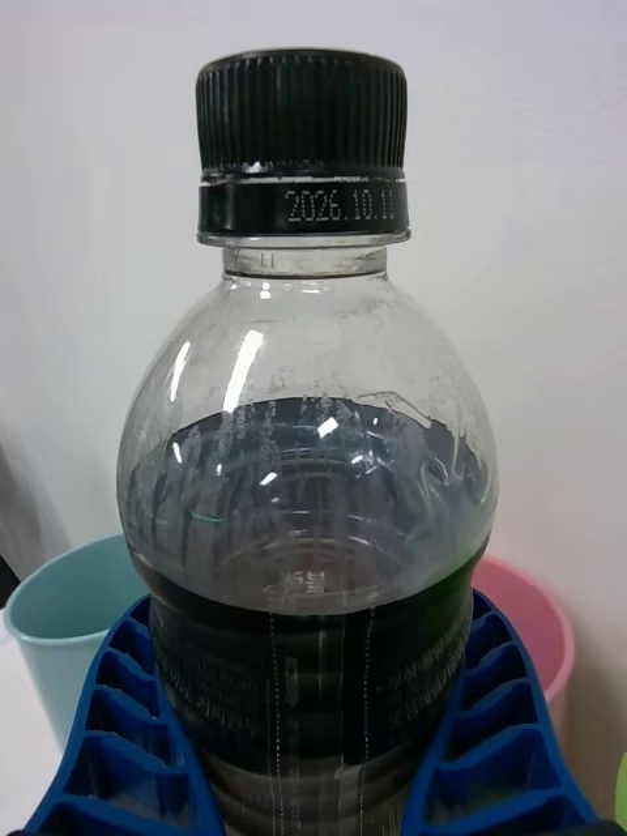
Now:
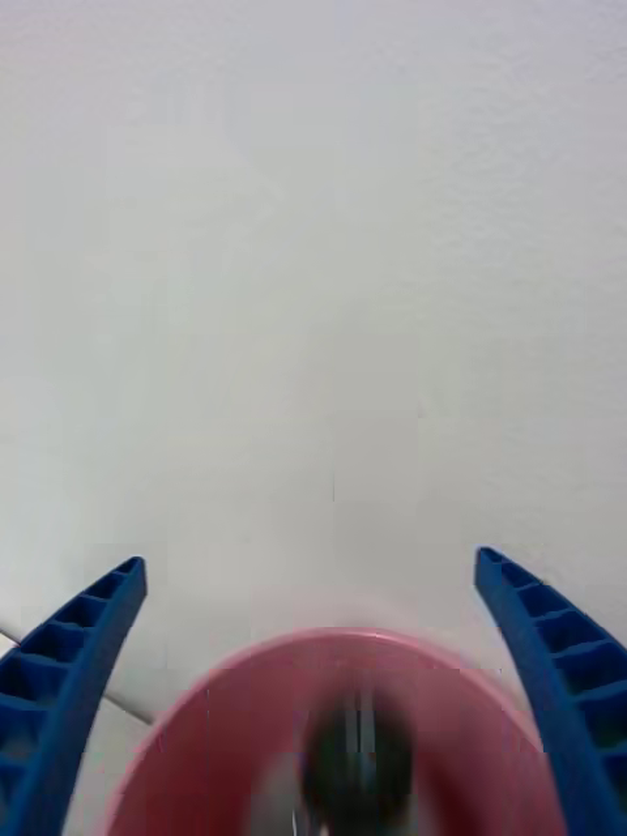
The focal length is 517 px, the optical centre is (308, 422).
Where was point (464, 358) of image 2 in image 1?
[510, 364]
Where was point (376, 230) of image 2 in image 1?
[460, 295]
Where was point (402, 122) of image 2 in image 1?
[472, 240]
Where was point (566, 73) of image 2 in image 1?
[548, 218]
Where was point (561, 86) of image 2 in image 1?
[546, 224]
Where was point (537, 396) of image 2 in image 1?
[552, 384]
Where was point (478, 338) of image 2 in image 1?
[517, 352]
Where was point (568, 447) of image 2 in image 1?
[572, 414]
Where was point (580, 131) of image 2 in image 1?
[558, 243]
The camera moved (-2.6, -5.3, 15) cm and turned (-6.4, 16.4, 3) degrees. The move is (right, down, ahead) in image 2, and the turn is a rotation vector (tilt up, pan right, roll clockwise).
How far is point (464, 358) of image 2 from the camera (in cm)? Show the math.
In image 1: (510, 364)
Lens distortion: small
With the camera's turn undone = (510, 364) rotated by (6.4, -16.4, -3) degrees = (350, 304)
Disparity in x = 350 − 464 = -114 px
Pixels from centre = 350 − 308 = 42 px
Depth = (focal length × move right − pixels from centre × move ahead) ÷ disparity = (517 × (-2.6) − 42 × 15) ÷ (-114) = (-1344.2 − 630) ÷ (-114) = -1974.2 ÷ (-114) = 17.3 cm
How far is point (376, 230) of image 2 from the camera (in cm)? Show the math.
In image 1: (460, 295)
Lens distortion: small
With the camera's turn undone = (460, 295) rotated by (6.4, -16.4, -3) degrees = (302, 234)
Disparity in x = 302 − 376 = -74 px
Pixels from centre = 302 − 308 = -6 px
Depth = (focal length × move right − pixels from centre × move ahead) ÷ disparity = (517 × (-2.6) − (-6) × 15) ÷ (-74) = (-1344.2 − (-90)) ÷ (-74) = -1254.2 ÷ (-74) = 16.9 cm
